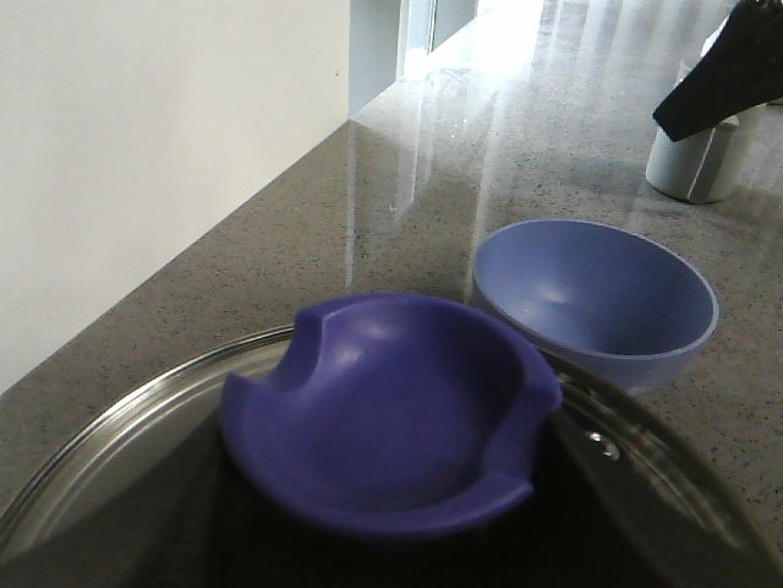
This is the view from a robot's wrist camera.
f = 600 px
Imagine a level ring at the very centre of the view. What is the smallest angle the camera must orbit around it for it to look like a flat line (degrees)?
37

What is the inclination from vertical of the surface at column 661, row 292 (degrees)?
13

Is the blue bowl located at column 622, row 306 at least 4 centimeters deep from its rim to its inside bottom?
yes

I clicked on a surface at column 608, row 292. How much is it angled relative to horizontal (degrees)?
65

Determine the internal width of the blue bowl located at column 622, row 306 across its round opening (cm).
14

